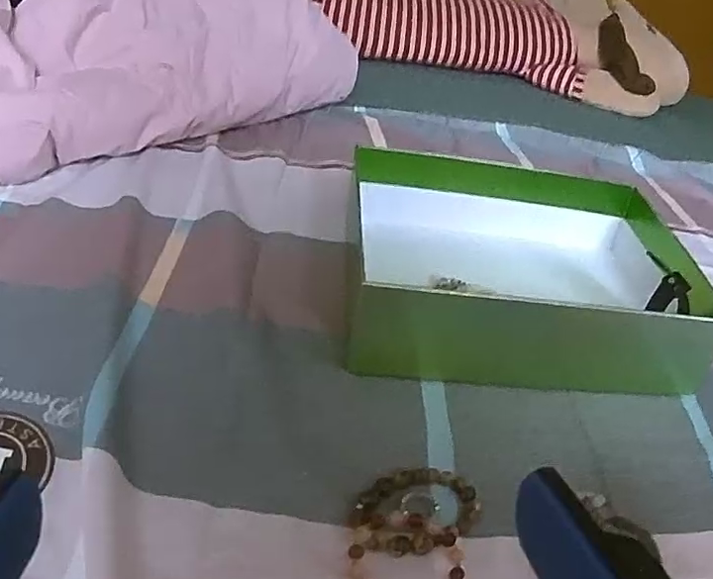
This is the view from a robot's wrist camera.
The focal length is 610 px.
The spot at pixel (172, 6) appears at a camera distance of 64 centimeters.
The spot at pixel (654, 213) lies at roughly 50 centimeters from the camera.
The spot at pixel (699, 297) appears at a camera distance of 42 centimeters.
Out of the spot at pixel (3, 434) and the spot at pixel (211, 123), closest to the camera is the spot at pixel (3, 434).
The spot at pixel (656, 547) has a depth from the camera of 30 centimeters.
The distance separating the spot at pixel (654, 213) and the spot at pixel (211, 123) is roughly 46 centimeters.
